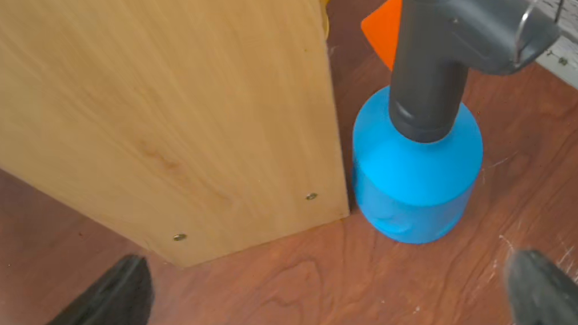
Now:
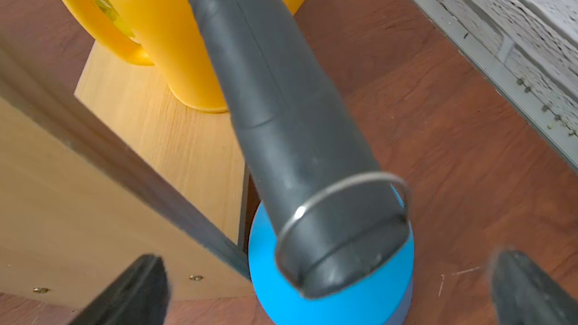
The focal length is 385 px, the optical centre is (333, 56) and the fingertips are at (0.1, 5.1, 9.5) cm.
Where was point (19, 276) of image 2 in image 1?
[172, 216]
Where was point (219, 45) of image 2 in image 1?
out of view
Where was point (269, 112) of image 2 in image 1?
out of view
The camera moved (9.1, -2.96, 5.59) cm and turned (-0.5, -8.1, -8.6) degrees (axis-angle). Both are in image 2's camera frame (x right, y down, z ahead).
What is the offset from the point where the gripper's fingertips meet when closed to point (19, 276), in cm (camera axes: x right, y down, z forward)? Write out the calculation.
Same point in image 1: (172, 216)
Lens distortion: small
Corrected for the turn = (172, 216) rotated by (0.5, 8.1, 8.6) degrees = (213, 184)
Parallax in x = 213 - 19 = 194 px
Pixels from centre = 213 - 333 = -120 px
Depth = (focal length · move right - pixels from centre · move ahead) / parallax = (385 · 9.1 - (-120) · 5.59) / 194 = (3503.5 - (-670.8)) / 194 = 4174.3 / 194 = 21.5 cm
Right of the camera ≈ -17.5 cm
Down from the camera ≈ 11.5 cm
Offset = (right, down, depth) - fingertips = (-17.5, 11.5, 21.5) - (0.1, 5.1, 9.5) = (-17.6, 6.4, 12.0) cm
Would closing now pinch that exact spot? no
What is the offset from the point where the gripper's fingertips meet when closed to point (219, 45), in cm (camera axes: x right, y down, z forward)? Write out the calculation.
Same point in image 1: out of view, so can't triangulate
Estimated depth ≈ 10.6 cm
Right of the camera = (x - centre x) · depth / focal length = (219 - 333) · 10.6 / 385 = -3.1 cm
Down from the camera = (y - centre y) · depth / focal length = (45 - 56) · 10.6 / 385 = -0.3 cm
Offset = (right, down, depth) - fingertips = (-3.1, -0.3, 10.6) - (0.1, 5.1, 9.5) = (-3.2, -5.4, 1.1) cm
Would closing now pinch that exact spot? no
